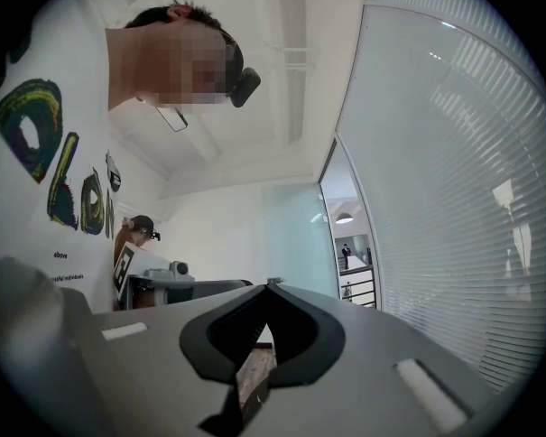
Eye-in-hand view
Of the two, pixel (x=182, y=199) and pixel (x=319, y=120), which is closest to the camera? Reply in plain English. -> Going with pixel (x=319, y=120).
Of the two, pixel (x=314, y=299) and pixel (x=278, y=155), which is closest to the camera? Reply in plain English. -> Going with pixel (x=314, y=299).
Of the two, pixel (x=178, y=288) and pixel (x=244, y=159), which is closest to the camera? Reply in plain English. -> Going with pixel (x=178, y=288).
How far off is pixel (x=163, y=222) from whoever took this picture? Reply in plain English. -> That's 2.17 m.
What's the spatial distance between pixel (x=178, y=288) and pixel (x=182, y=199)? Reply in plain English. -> Around 2.77 m.
